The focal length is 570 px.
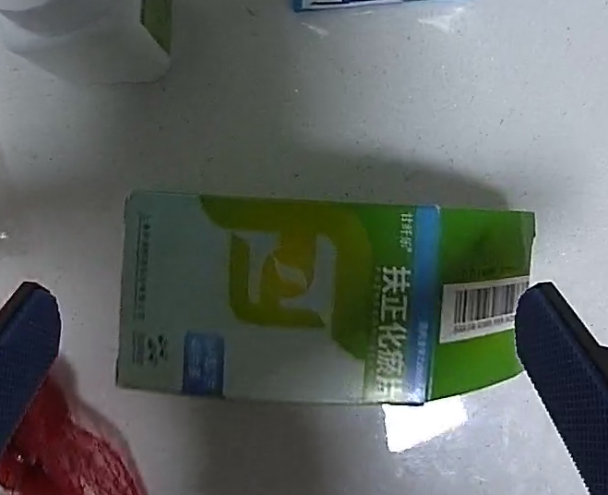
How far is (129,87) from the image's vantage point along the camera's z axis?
16.9 cm

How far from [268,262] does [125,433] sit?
3.64 inches

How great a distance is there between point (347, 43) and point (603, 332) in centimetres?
12.9

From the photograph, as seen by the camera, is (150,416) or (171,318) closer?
(171,318)

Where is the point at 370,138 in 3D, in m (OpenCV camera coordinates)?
(0.020, -0.033, 0.170)

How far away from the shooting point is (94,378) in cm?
17.5

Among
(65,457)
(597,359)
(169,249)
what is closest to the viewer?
(597,359)

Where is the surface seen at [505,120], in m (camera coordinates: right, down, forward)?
(0.064, -0.038, 0.169)

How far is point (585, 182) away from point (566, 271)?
0.097 ft

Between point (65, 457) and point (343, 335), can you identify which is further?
point (65, 457)

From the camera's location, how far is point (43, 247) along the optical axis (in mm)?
172

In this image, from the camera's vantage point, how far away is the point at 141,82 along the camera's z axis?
0.554ft

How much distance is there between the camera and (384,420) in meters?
0.175

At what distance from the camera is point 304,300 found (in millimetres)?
127

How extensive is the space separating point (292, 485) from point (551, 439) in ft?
0.287

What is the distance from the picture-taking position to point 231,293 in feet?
0.414

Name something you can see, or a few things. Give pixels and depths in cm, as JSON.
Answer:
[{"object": "green carton", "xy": [326, 298], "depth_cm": 12.7}]

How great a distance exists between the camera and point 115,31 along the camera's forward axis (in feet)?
0.415
